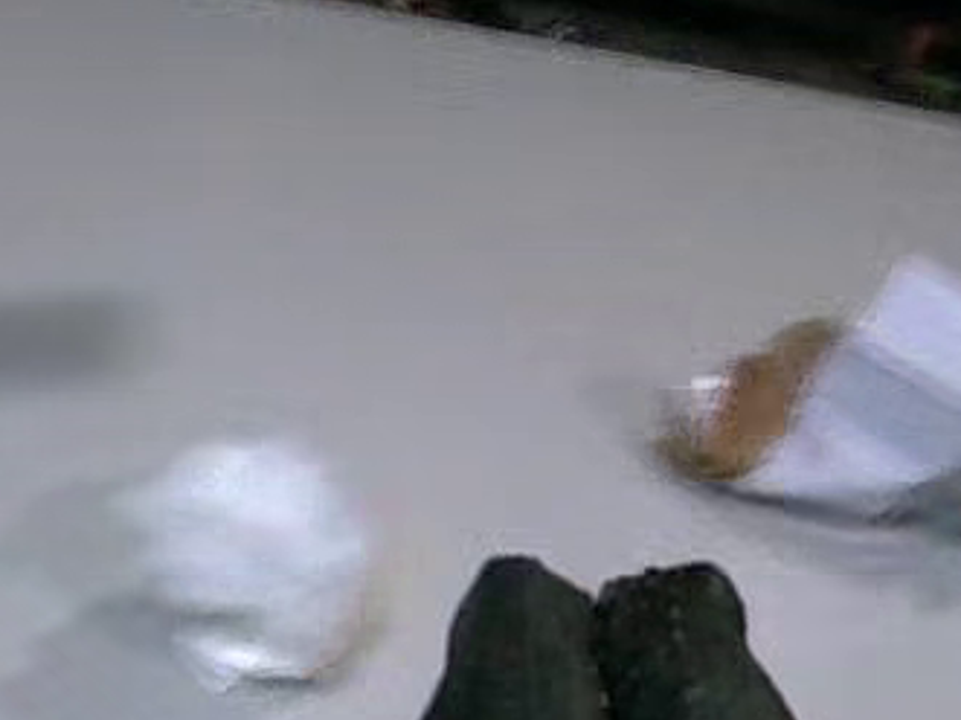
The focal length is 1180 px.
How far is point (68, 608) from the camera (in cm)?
23.7
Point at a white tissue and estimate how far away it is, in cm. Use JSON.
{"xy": [256, 544], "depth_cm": 23.7}
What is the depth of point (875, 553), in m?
0.340
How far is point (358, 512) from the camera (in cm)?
28.6
